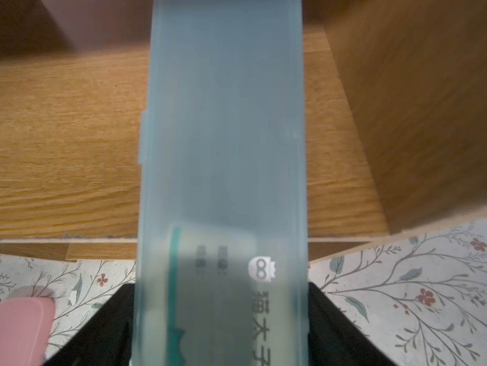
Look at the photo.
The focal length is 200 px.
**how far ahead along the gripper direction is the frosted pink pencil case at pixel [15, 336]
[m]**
around 0.079 metres

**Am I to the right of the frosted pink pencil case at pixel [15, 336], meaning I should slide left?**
yep

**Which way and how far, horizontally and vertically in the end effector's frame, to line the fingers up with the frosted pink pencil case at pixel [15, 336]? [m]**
left 0.245 metres / down 0.180 metres

